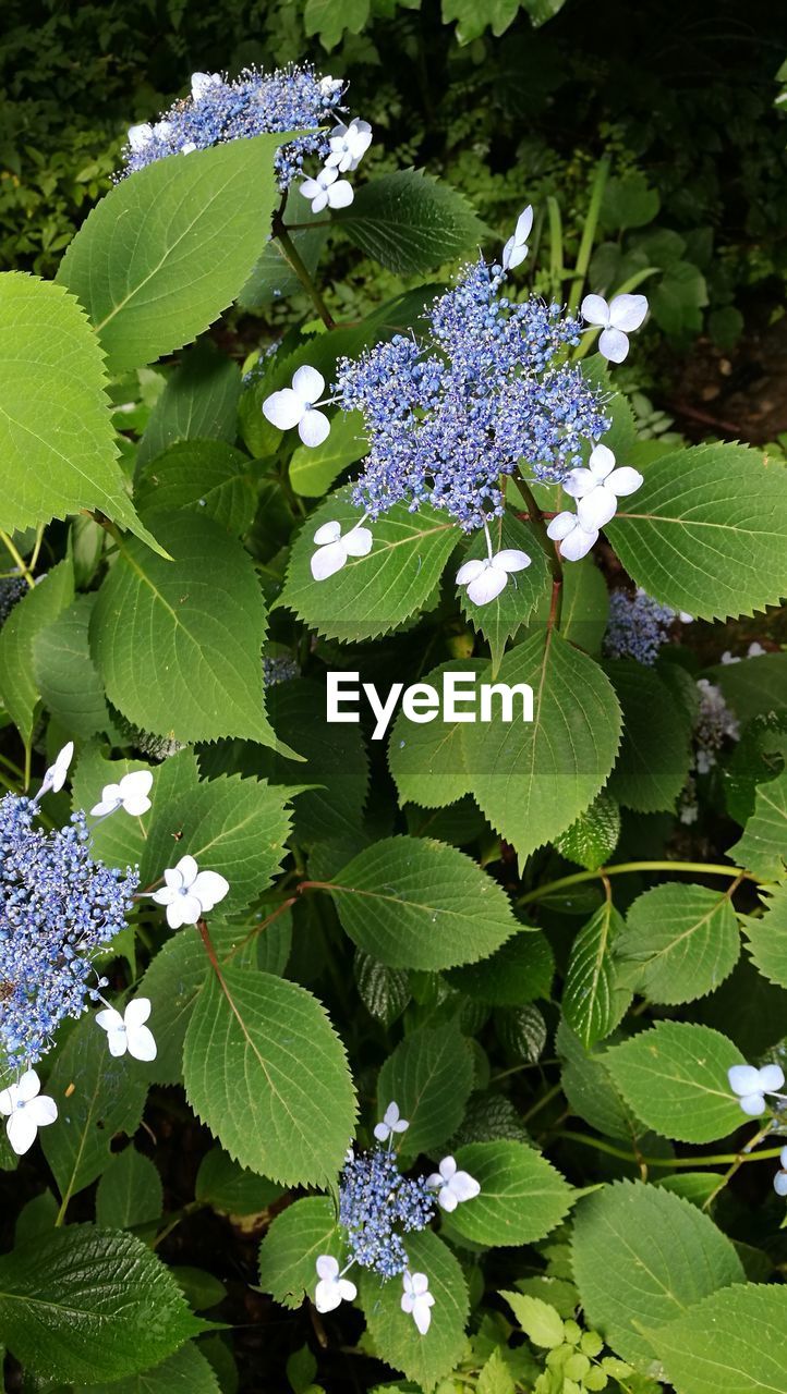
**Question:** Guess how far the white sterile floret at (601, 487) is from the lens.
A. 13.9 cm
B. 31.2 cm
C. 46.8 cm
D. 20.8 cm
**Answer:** C

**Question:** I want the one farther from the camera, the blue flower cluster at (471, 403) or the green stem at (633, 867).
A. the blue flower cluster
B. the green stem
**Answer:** B

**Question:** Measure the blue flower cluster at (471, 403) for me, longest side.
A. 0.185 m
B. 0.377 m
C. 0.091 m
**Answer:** C

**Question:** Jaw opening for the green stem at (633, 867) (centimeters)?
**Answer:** 0.4 cm

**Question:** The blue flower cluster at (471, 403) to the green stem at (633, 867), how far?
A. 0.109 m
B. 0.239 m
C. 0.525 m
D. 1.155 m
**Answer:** B

